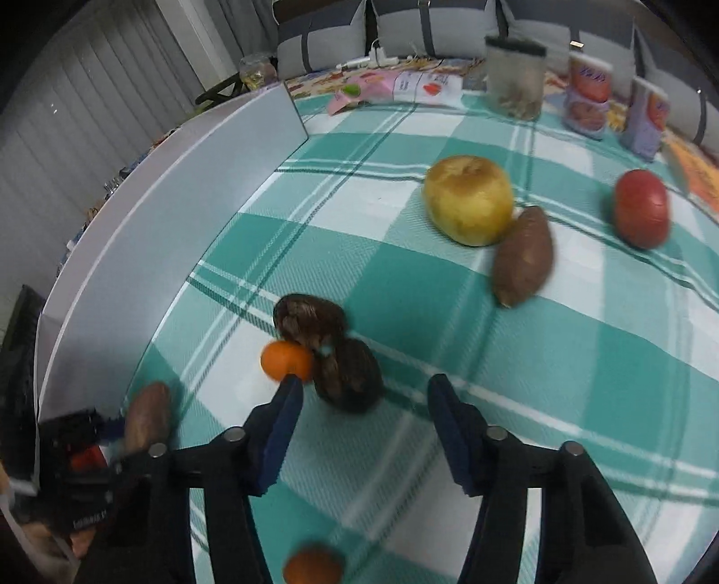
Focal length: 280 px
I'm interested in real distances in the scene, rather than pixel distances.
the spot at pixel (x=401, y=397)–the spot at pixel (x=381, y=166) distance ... 0.23 m
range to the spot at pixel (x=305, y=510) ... 0.13 m
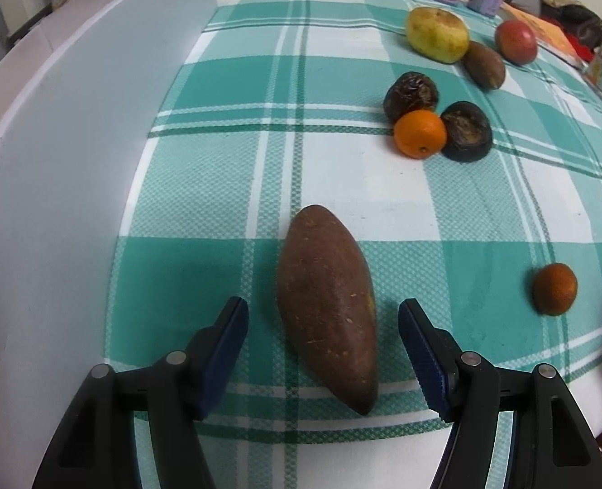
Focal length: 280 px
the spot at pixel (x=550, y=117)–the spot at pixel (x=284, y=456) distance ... 0.38 m
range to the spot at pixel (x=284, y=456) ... 0.10 m
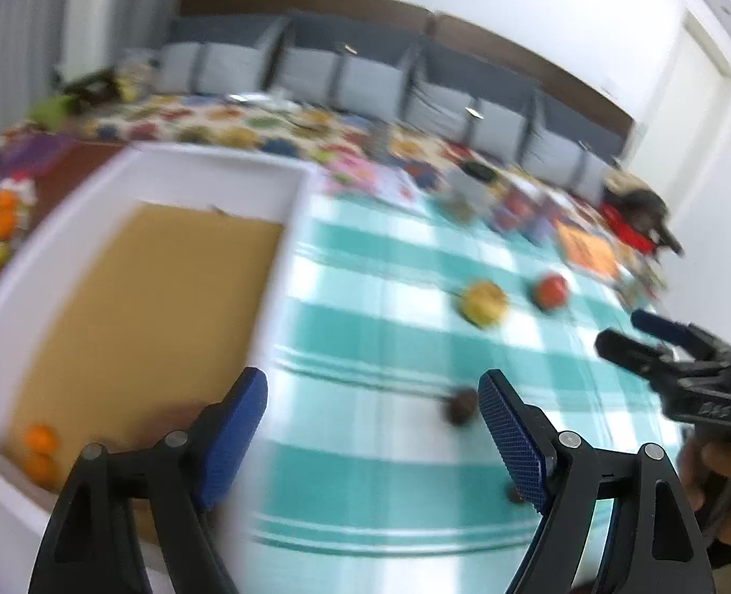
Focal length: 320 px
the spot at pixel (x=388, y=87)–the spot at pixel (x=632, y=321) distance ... 1.28 m
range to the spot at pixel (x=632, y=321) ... 0.21 m
